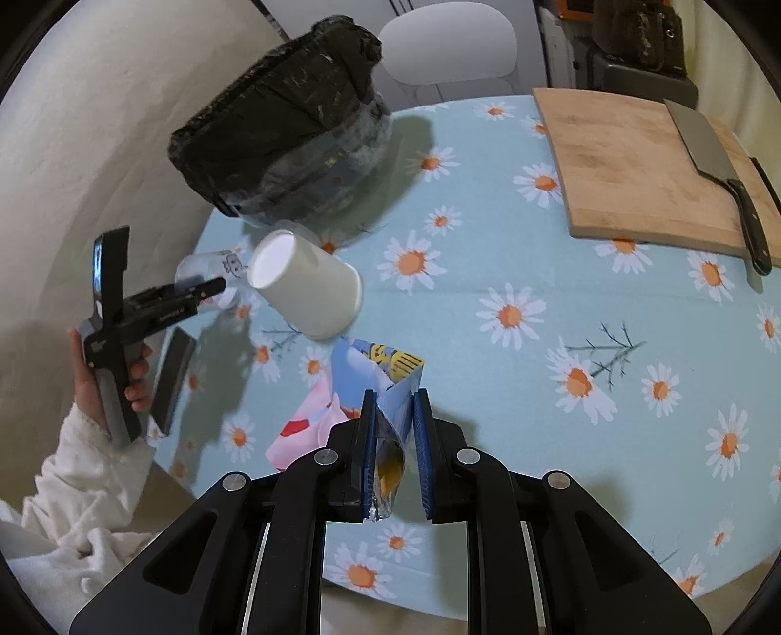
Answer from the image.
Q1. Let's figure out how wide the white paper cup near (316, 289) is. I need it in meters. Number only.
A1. 0.065

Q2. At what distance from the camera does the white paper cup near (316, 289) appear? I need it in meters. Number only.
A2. 0.236

